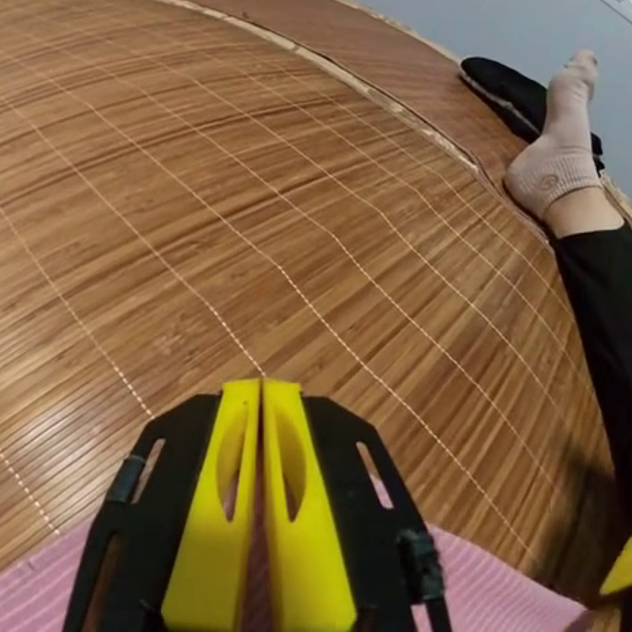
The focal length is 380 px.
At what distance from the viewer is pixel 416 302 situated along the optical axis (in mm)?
293

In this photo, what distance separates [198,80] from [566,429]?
1.689 feet

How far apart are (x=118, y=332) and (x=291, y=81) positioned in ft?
1.379

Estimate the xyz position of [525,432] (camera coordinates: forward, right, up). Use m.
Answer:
(0.267, 0.166, -0.082)

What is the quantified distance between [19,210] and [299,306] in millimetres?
210

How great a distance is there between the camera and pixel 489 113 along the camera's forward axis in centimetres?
76.3

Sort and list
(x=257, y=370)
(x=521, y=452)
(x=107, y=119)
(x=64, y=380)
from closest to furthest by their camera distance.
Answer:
(x=64, y=380)
(x=257, y=370)
(x=521, y=452)
(x=107, y=119)

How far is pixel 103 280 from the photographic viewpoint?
0.208 m

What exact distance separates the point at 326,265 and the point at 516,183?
0.404 meters

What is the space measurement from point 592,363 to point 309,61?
551 millimetres

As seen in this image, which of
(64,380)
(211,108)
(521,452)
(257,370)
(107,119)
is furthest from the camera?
(211,108)

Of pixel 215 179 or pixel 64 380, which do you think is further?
pixel 215 179

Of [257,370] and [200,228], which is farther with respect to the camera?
[200,228]

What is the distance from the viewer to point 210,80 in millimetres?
401

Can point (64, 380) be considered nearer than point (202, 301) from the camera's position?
Yes

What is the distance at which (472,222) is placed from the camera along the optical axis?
403 millimetres

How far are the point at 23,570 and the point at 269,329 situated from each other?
0.605ft

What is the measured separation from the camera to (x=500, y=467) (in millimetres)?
239

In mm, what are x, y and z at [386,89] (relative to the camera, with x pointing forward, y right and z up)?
(563, 120, 359)

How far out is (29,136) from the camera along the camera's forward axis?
0.263 meters

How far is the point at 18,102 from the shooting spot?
0.289 meters

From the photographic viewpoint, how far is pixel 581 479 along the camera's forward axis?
0.271 m

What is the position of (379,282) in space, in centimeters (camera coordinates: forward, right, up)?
(29.0, 4.8, 2.6)
